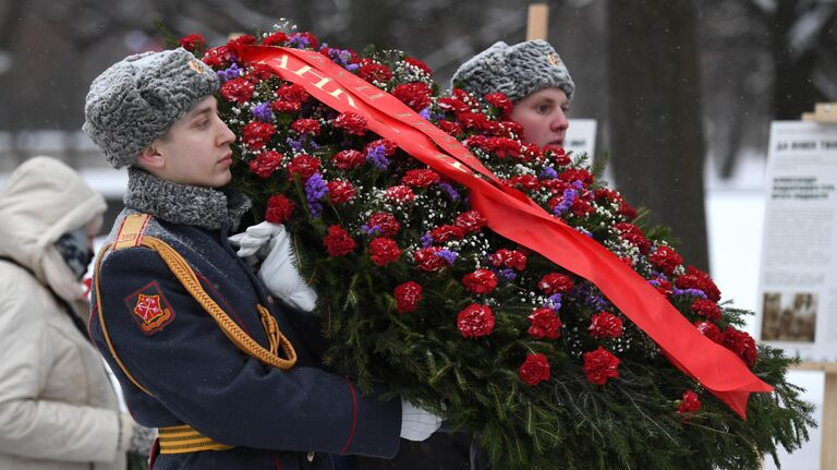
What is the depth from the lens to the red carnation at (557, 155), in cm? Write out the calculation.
Edge pixels: (544, 148), (570, 164)
Actual size across the view ≈ 9.2 cm
Size in pixels = √((570 - 544)² + (164 - 148)²) = 31 px
Focal length ≈ 2060 px
Distance from the camera = focal length · actual size / size in pixels = 2060 · 9.2 / 31 = 611.4 cm
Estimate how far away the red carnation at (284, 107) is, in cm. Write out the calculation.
Edge pixels: (271, 106), (300, 107)
Actual size across the view ≈ 7.7 cm
Size in pixels = √((300 - 271)² + (107 - 106)²) = 29 px
Distance from the camera = focal length · actual size / size in pixels = 2060 · 7.7 / 29 = 547.0 cm
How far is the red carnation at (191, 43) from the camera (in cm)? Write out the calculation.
Edge pixels: (178, 43), (205, 43)
Actual size across the view ≈ 7.7 cm
Size in pixels = 205 - 178 = 27 px
Distance from the camera = focal length · actual size / size in pixels = 2060 · 7.7 / 27 = 587.5 cm
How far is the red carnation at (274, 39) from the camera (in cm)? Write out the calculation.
Edge pixels: (262, 39), (288, 39)
Actual size across the view ≈ 7.6 cm
Size in pixels = 288 - 262 = 26 px
Distance from the camera = focal length · actual size / size in pixels = 2060 · 7.6 / 26 = 602.2 cm
